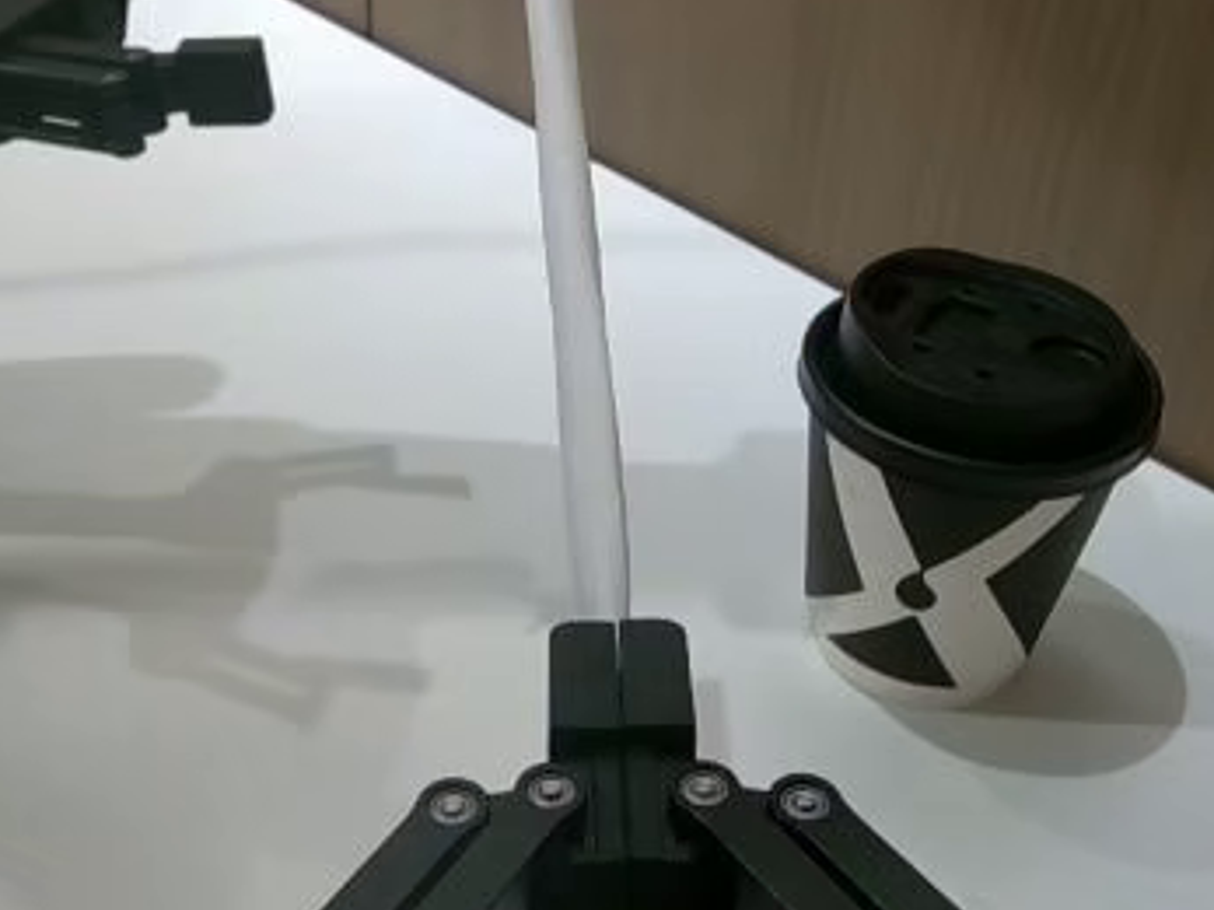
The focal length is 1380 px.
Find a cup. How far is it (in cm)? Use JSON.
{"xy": [984, 404], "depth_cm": 32.3}
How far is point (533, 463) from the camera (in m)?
0.474
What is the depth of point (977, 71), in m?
0.493
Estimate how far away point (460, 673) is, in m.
0.392
